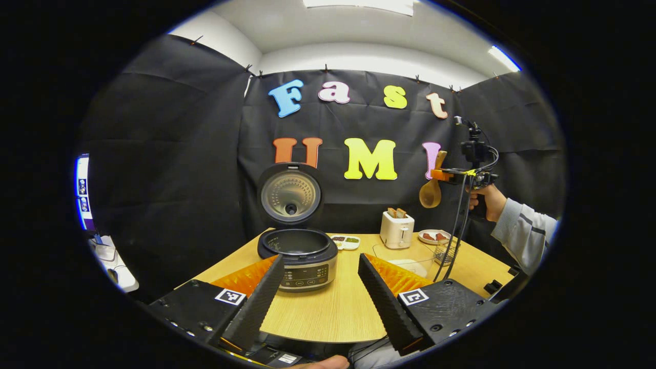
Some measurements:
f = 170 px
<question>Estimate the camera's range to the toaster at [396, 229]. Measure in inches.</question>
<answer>The toaster at [396, 229] sits 25.8 inches from the camera.</answer>
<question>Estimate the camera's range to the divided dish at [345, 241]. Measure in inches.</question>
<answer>The divided dish at [345, 241] sits 30.1 inches from the camera.</answer>
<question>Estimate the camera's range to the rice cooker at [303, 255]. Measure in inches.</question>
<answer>The rice cooker at [303, 255] sits 14.1 inches from the camera.</answer>
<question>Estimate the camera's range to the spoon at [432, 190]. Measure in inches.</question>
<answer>The spoon at [432, 190] sits 18.2 inches from the camera.</answer>
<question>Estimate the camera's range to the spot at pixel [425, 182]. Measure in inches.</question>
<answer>The spot at pixel [425, 182] sits 37.8 inches from the camera.</answer>
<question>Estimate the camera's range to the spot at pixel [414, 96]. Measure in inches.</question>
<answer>The spot at pixel [414, 96] sits 37.8 inches from the camera.</answer>
